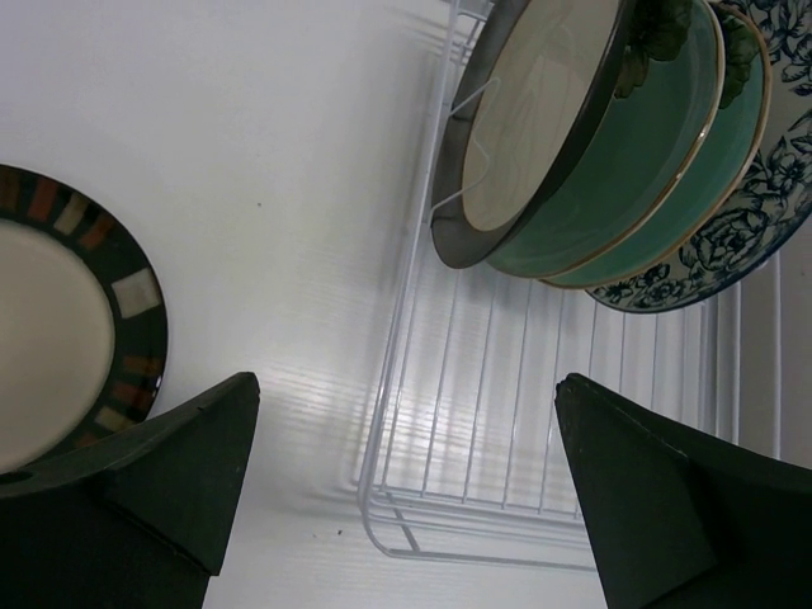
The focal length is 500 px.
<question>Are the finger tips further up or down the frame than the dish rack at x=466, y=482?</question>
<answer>Up.</answer>
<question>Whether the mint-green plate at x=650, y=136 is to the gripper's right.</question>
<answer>Yes.</answer>
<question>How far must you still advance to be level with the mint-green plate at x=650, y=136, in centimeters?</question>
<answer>17.0 cm.</answer>
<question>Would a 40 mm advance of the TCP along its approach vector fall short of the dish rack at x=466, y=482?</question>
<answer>Yes.</answer>
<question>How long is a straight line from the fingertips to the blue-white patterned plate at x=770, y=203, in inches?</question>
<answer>10.0 in.</answer>
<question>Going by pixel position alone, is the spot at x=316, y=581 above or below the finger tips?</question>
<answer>Below.</answer>
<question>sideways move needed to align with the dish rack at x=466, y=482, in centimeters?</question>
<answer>4.1 cm right.</answer>
